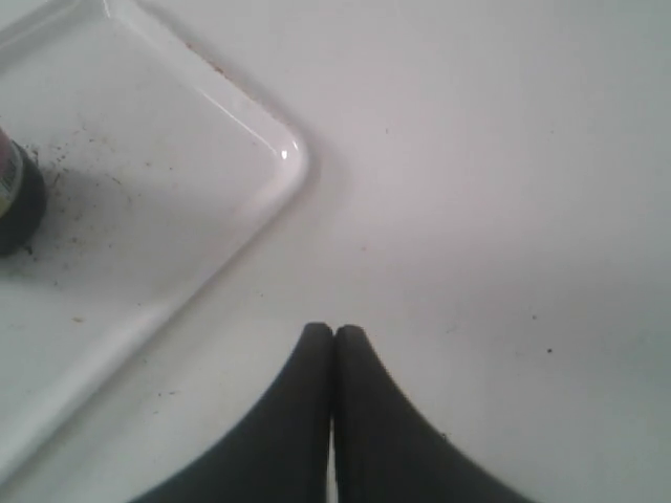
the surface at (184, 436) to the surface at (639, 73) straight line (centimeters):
39
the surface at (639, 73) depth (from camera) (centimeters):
38
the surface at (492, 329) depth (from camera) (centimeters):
29
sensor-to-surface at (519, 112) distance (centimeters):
35
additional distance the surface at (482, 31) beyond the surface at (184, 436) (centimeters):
13
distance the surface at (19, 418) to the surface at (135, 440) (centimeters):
5
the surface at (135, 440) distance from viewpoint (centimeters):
24
